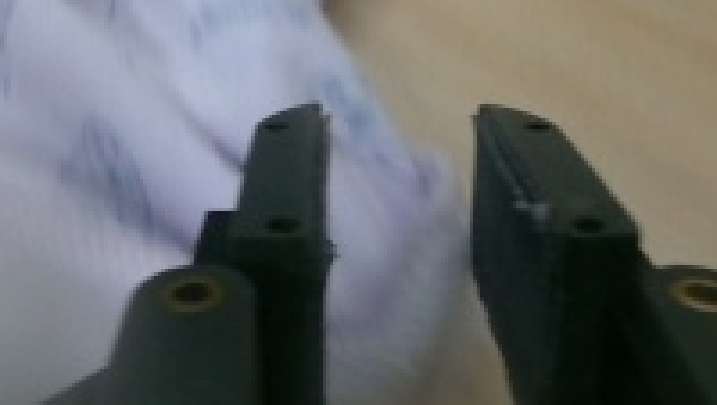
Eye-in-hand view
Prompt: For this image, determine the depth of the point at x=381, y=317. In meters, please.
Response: 0.131 meters

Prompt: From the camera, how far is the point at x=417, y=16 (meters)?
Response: 0.184 meters

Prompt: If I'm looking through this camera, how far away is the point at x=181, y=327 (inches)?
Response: 2.7 inches

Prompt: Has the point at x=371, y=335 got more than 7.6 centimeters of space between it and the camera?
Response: yes

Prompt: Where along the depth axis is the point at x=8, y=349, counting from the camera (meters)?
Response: 0.135 meters

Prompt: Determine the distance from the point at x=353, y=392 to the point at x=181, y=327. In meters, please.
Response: 0.076 meters

